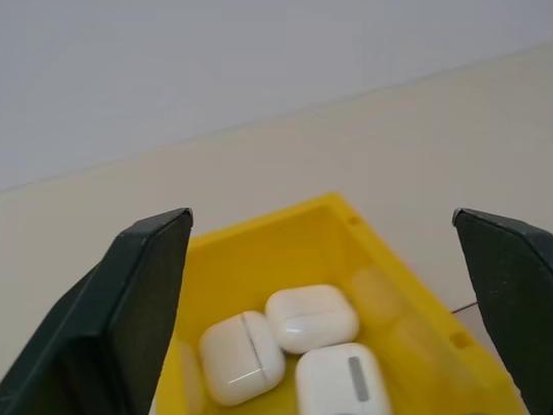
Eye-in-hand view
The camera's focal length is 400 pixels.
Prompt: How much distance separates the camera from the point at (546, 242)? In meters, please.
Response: Approximately 0.073m

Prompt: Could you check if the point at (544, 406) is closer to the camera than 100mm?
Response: Yes

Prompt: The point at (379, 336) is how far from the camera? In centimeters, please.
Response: Approximately 21.1cm

